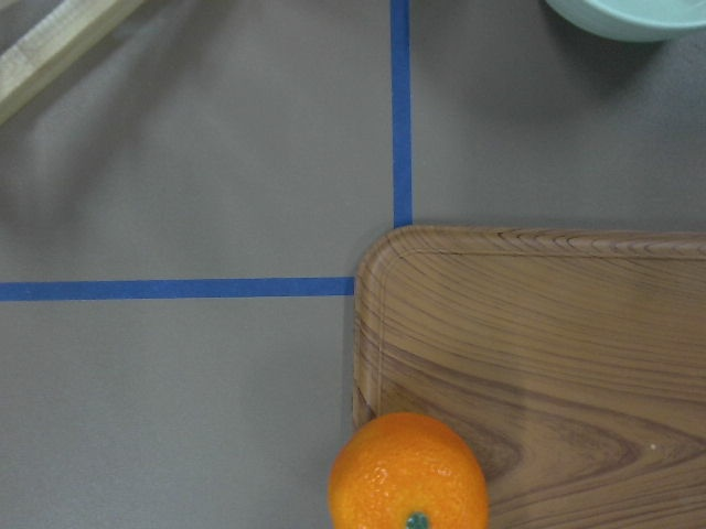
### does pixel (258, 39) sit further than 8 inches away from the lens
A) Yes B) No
A

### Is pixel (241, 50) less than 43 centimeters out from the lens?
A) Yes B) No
A

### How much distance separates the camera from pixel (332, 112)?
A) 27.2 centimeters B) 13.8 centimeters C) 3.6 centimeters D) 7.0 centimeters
A

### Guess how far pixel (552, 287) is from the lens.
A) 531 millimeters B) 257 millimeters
B

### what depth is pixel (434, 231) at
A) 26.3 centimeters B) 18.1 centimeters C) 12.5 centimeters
A

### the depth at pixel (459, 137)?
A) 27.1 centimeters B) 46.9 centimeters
A

